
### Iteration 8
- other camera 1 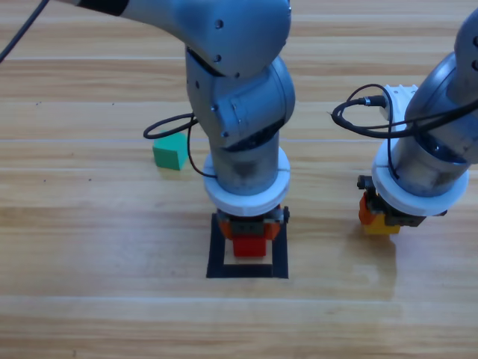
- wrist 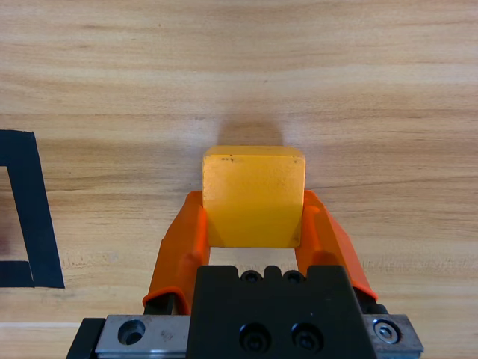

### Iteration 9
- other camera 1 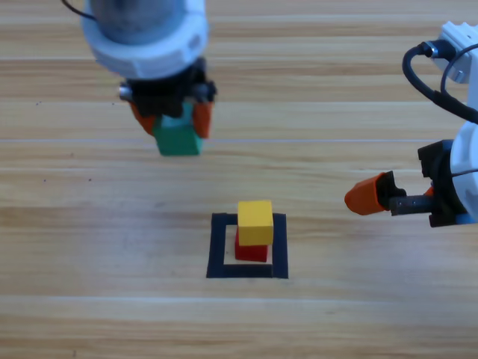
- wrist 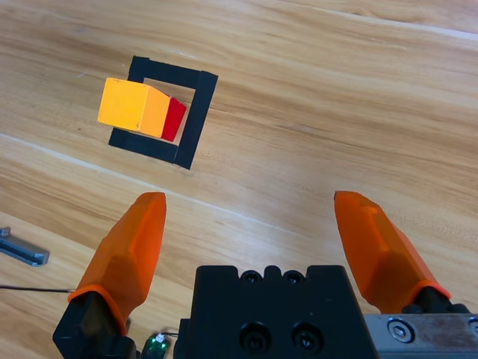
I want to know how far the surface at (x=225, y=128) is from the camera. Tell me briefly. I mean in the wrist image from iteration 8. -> The range from the camera to the surface at (x=225, y=128) is 16.0 cm.
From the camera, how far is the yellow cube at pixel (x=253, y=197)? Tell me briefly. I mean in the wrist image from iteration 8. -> The camera sees the yellow cube at pixel (x=253, y=197) at a depth of 11.9 cm.
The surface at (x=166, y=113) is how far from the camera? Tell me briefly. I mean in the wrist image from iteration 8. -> The depth of the surface at (x=166, y=113) is 15.8 cm.
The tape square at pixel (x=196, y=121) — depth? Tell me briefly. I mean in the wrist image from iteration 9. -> The range from the camera to the tape square at pixel (x=196, y=121) is 30.8 cm.
